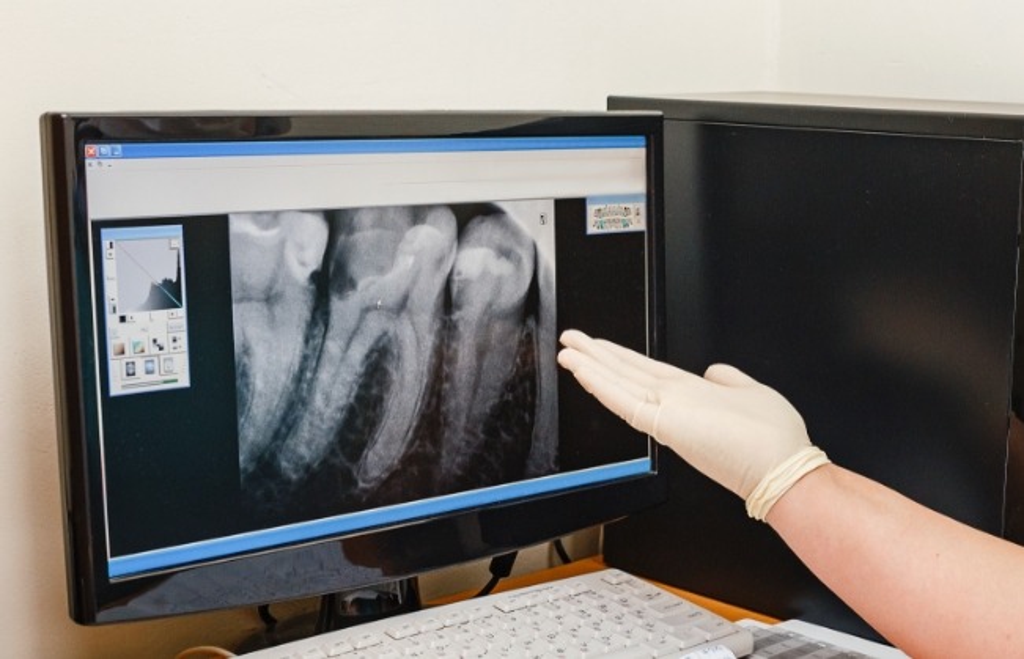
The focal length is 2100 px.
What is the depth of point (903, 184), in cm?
147.3
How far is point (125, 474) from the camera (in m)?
1.323
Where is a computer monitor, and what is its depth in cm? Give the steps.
Position in the image: (338, 343)
Opposite edges: (60, 414), (659, 263)
Size in the image = sqrt((659 - 60)**2 + (414 - 263)**2) = 618 px
Actual size ~ 40.9 cm
Distance = focal length * actual size / size in the image = 2100 * 40.9 / 618 = 139.0 cm
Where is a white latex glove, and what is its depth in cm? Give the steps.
Position in the image: (700, 416)
Opposite edges: (562, 343), (810, 469)
Size in the image = sqrt((810 - 562)**2 + (469 - 343)**2) = 278 px
Actual size ~ 18.0 cm
Distance = focal length * actual size / size in the image = 2100 * 18.0 / 278 = 136.0 cm
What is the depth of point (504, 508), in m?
1.473
